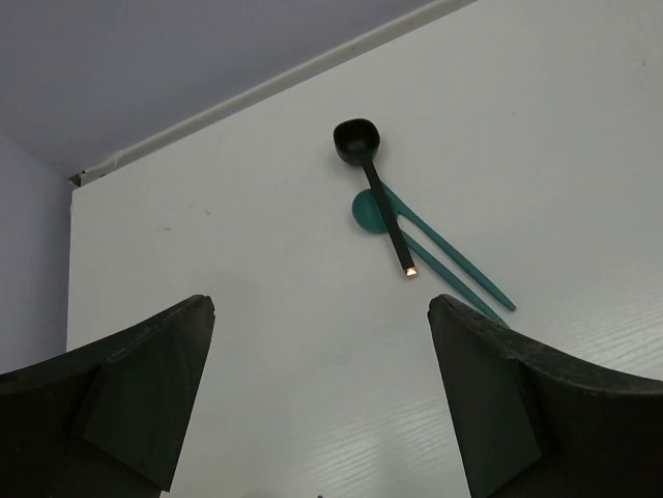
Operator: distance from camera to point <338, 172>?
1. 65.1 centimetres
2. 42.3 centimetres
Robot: 2. 42.3 centimetres
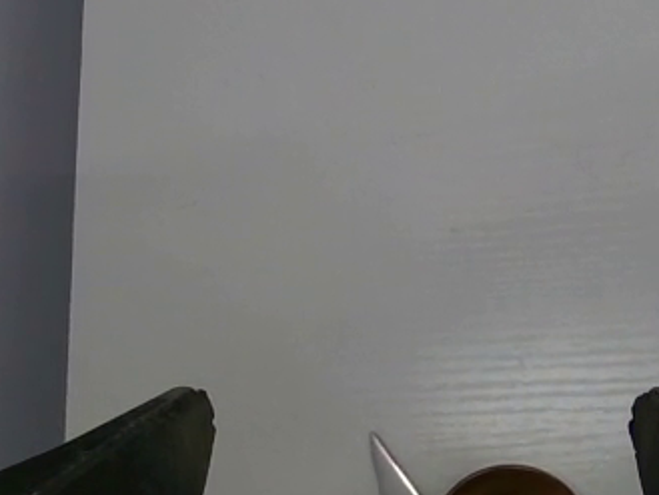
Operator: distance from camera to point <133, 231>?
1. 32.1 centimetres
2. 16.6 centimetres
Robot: 1. 32.1 centimetres
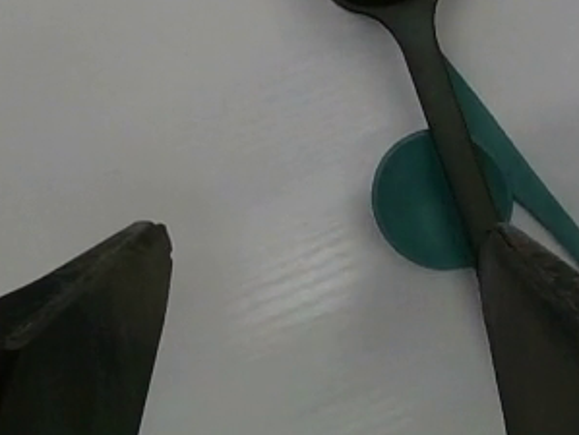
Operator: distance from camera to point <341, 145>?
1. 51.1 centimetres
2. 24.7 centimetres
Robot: 2. 24.7 centimetres
